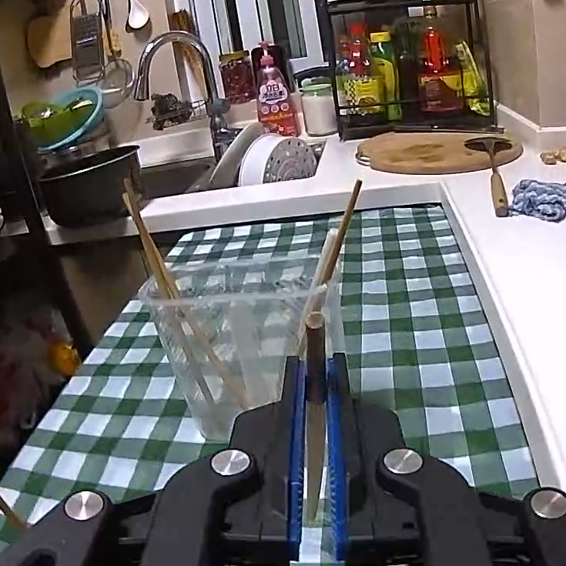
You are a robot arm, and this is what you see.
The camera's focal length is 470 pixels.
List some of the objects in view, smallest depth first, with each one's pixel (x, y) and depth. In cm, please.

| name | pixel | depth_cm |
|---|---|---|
| clear plastic container | [232, 330] | 34.7 |
| round wooden cutting board | [432, 152] | 90.3 |
| silver faucet | [222, 135] | 123.7 |
| pink soap bottle | [276, 108] | 126.6 |

